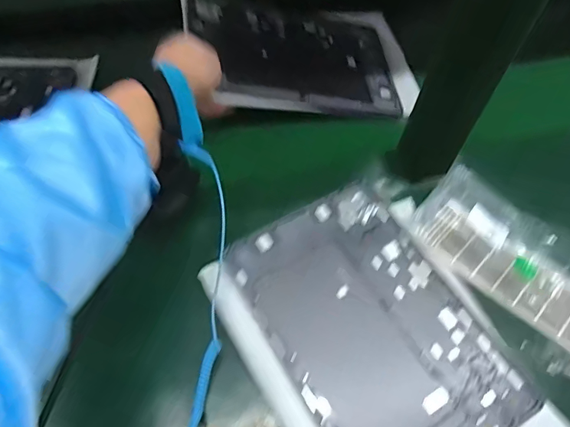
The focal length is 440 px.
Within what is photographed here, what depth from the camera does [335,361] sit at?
1.209 ft

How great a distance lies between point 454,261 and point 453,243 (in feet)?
0.058

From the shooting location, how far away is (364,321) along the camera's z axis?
38.9cm

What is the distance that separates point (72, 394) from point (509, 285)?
0.407 meters

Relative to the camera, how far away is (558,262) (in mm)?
432

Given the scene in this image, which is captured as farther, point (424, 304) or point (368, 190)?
point (368, 190)

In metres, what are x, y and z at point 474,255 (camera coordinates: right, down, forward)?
(0.184, 0.041, 0.433)

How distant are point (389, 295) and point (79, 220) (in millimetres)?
270

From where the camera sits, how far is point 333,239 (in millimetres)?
425

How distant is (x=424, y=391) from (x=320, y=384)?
86 mm

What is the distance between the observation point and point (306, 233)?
1.403ft

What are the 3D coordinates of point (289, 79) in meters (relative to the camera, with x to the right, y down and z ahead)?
(0.005, -0.155, 0.527)

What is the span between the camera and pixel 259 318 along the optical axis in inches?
14.87

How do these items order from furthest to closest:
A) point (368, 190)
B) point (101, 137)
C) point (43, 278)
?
point (368, 190) → point (101, 137) → point (43, 278)

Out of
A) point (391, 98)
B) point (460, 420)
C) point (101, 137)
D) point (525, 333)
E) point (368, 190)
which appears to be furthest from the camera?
point (391, 98)

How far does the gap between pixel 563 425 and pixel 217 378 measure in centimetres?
28.8

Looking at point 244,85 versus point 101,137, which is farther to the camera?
point 244,85

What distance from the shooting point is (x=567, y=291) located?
414mm

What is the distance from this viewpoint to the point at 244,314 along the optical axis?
1.245 ft

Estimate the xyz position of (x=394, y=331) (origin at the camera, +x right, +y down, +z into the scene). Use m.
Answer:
(0.096, 0.105, 0.386)

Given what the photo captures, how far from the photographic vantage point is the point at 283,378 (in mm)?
356

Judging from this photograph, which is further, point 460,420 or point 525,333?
point 525,333

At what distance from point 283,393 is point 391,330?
0.111 metres
